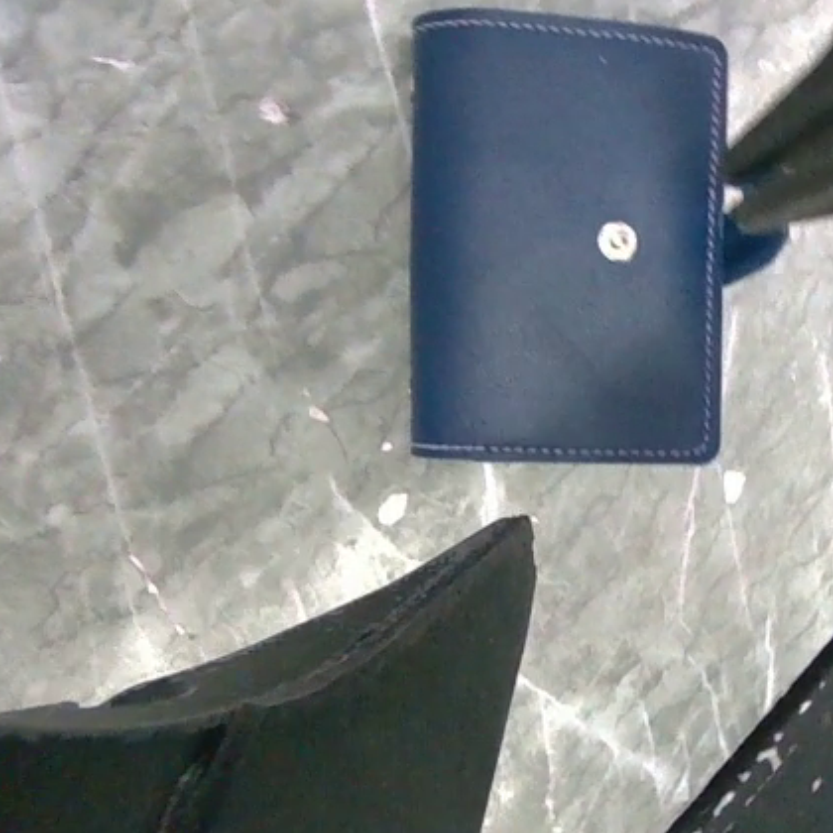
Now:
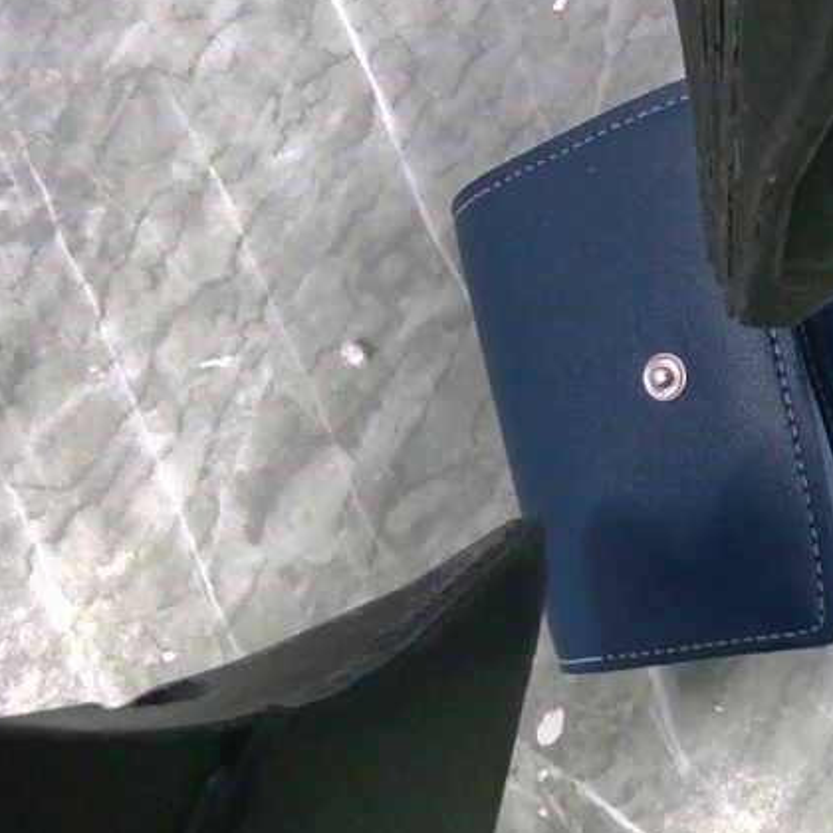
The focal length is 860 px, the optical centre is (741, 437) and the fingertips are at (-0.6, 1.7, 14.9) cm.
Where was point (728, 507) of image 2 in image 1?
[653, 348]
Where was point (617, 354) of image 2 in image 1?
[582, 209]
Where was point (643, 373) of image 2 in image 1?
[601, 232]
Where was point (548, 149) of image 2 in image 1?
[548, 20]
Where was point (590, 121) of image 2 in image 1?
[594, 18]
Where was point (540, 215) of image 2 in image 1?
[526, 69]
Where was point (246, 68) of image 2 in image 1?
out of view
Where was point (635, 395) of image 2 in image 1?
[589, 247]
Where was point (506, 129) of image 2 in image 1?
out of view
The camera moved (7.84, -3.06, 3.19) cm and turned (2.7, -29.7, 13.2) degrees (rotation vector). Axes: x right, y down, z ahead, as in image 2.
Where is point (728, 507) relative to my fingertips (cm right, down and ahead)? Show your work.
Same point in image 1: (653, 348)
Lens distortion: small
Without the rotation = (653, 348) rotated by (-2.7, 29.7, -13.2) degrees = (1101, 353)
Disparity in x = 1101 − 728 = 373 px
Pixels from centre = 1101 − 741 = 360 px
Depth = (focal length × move right − pixels from centre × move ahead) ÷ disparity = (860 × 7.84 − 360 × 3.19) ÷ 373 = (6742.4 − 1148.4) ÷ 373 = 5594 ÷ 373 = 15.0 cm
Right of the camera = (x − centre x) × depth ÷ focal length = (728 − 741) × 15.0 ÷ 860 = -0.2 cm
Down from the camera = (y − centre y) × depth ÷ focal length = (507 − 437) × 15.0 ÷ 860 = 1.2 cm
From the fingertips = (right, down, depth) − fingertips = (-0.2, 1.2, 15.0) − (-0.6, 1.7, 14.9) = (0.4, -0.5, 0.1) cm
If I closed now, would that point be between the fingertips? yes
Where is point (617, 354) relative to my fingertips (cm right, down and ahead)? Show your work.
Same point in image 1: (582, 209)
Lens distortion: small
Without the rotation = (582, 209) rotated by (-2.7, 29.7, -13.2) degrees = (990, 237)
Disparity in x = 990 − 617 = 373 px
Pixels from centre = 990 − 741 = 249 px
Depth = (focal length × move right − pixels from centre × move ahead) ÷ disparity = (860 × 7.84 − 249 × 3.19) ÷ 373 = (6742.4 − 794.31) ÷ 373 = 5948.09 ÷ 373 = 15.9 cm
Right of the camera = (x − centre x) × depth ÷ focal length = (617 − 741) × 15.9 ÷ 860 = -2.3 cm
Down from the camera = (y − centre y) × depth ÷ focal length = (354 − 437) × 15.9 ÷ 860 = -1.5 cm
From the fingertips = (right, down, depth) − fingertips = (-2.3, -1.5, 15.9) − (-0.6, 1.7, 14.9) = (-1.7, -3.2, 1.0) cm
If I closed now, would that point be between the fingertips? no
